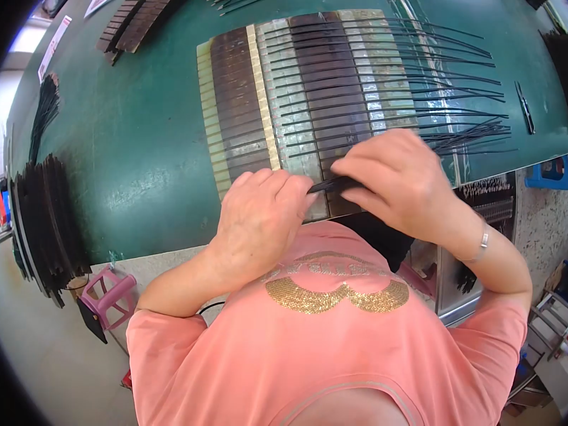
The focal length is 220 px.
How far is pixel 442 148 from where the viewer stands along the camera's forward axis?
0.219 meters

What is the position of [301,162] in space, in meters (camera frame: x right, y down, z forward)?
(0.020, -0.058, 0.247)

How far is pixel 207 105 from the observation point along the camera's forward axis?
0.242m

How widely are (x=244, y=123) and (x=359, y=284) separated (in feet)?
0.721

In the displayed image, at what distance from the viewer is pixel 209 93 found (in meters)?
0.236

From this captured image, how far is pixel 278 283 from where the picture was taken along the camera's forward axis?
8.53 inches

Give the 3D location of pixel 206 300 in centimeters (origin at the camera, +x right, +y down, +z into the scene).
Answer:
(-9.3, 10.2, 23.0)

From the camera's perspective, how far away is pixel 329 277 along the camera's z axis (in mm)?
220

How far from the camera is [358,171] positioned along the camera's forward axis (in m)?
0.167

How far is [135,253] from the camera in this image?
0.323 meters

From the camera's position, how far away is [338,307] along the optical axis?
0.188 m

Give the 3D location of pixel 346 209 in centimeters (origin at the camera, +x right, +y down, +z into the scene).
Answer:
(7.6, -0.4, 26.0)

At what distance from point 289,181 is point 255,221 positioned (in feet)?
0.150

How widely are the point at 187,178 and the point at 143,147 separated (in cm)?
9.9

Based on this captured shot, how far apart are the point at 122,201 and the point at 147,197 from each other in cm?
7.1

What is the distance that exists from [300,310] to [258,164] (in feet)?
0.540

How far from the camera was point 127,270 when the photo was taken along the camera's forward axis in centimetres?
124.3

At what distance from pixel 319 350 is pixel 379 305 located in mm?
73
